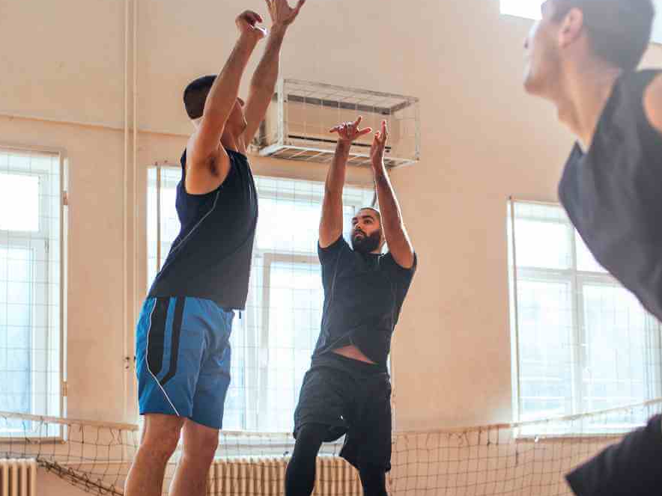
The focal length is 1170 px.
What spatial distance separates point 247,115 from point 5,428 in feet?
11.3

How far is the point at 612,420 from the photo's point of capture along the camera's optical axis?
26.9 ft

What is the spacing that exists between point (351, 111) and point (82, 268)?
76.4 inches

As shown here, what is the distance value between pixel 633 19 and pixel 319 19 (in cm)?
599

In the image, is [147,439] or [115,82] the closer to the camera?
[147,439]

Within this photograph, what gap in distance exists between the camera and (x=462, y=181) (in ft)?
25.3

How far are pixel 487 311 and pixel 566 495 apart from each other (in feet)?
4.39

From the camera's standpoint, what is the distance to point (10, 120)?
6.49 metres

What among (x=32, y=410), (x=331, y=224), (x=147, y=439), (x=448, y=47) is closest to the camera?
(x=147, y=439)

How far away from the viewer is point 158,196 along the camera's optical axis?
21.8 feet

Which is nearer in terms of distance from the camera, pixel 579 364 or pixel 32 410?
pixel 32 410

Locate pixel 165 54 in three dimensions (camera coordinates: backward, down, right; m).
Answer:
(-6.89, -1.12, -0.96)

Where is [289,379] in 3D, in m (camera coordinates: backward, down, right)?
(-7.09, 0.80, -0.25)

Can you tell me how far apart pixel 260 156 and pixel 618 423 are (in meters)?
3.23

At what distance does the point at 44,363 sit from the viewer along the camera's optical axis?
6.42 metres

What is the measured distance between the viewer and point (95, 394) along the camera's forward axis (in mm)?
6442

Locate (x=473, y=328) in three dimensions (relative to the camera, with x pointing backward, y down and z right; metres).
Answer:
(-7.59, 0.52, 0.93)

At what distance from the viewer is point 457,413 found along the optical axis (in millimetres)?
7458

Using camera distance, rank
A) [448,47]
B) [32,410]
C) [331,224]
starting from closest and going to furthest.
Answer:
[331,224] < [32,410] < [448,47]

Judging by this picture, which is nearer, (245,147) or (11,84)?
(245,147)

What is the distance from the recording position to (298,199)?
7.32m

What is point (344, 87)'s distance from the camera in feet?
23.8

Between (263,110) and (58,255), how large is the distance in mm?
3370
